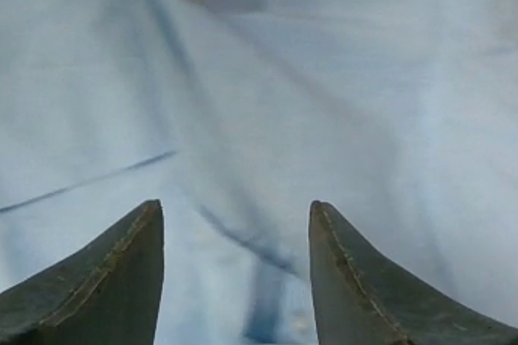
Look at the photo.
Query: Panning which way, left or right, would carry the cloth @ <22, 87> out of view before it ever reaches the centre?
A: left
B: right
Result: B
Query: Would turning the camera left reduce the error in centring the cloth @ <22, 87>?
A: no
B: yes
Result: B
